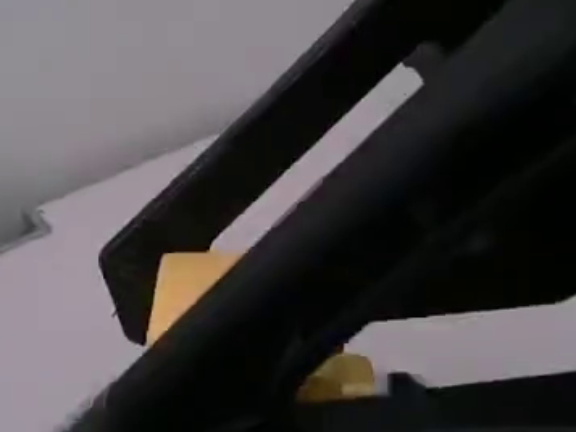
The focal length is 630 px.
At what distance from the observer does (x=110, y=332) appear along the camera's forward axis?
36.6 centimetres

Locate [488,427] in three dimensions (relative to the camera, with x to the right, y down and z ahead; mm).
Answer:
(19, 20, 62)

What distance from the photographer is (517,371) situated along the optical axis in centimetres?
36.7

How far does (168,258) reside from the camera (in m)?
0.09

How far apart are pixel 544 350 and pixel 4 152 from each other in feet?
1.24

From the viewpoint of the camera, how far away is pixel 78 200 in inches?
18.22

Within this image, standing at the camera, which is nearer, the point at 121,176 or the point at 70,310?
the point at 70,310

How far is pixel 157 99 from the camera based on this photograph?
505mm

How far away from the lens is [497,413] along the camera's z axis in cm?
6.4

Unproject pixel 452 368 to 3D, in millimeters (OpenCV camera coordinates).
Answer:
(93, 86, 366)

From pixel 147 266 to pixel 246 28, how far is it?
0.47 metres

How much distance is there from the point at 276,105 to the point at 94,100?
1.314 ft

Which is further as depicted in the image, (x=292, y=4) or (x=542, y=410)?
(x=292, y=4)

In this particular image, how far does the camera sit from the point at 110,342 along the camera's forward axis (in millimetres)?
360

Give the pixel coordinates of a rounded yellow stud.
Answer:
(339, 378)

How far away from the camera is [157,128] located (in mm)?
519

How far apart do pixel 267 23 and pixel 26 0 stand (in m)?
0.22

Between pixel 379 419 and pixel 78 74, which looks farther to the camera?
pixel 78 74
